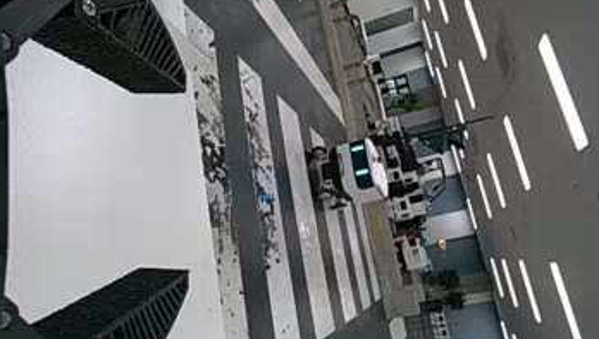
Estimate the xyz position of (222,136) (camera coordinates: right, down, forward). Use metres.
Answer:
(-0.479, -0.206, 2.397)

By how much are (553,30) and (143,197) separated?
4.404m

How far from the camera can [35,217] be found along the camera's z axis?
0.378 metres

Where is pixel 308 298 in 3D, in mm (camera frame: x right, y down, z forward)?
(81, 1070, 3068)

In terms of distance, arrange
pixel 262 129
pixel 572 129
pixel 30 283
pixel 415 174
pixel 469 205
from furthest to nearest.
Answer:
pixel 469 205 > pixel 415 174 > pixel 572 129 > pixel 262 129 > pixel 30 283

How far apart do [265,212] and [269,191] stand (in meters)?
0.215

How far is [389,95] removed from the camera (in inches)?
592.61

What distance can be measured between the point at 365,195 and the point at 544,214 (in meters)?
3.451

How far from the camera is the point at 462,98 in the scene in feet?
31.649

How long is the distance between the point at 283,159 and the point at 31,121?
2915mm

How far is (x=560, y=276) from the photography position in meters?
5.174

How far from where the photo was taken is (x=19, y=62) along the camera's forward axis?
41.0 cm

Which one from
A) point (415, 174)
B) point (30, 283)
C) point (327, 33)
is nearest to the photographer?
point (30, 283)

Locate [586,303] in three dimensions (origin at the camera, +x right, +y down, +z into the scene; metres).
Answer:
(3.600, 1.688, 4.415)

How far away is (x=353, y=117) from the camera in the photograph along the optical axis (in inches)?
283.94

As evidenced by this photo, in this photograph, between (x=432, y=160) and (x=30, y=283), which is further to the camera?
(x=432, y=160)

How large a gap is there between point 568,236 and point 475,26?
3921mm

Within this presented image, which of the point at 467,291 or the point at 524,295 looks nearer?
the point at 524,295

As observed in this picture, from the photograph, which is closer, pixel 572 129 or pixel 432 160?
pixel 572 129

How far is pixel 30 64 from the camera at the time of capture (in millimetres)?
420

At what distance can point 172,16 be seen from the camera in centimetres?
71.6

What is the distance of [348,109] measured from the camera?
23.332 feet

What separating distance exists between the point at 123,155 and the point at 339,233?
13.786ft
